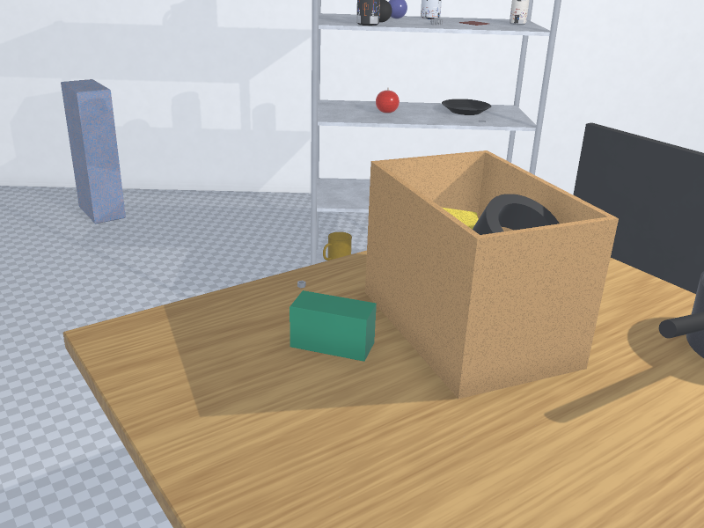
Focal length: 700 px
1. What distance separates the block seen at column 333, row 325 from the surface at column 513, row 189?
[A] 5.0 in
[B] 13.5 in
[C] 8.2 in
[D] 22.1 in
[B] 13.5 in
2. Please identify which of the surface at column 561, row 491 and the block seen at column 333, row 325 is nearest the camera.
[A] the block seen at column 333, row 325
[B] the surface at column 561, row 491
[B] the surface at column 561, row 491
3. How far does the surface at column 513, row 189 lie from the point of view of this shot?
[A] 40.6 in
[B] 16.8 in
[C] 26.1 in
[A] 40.6 in
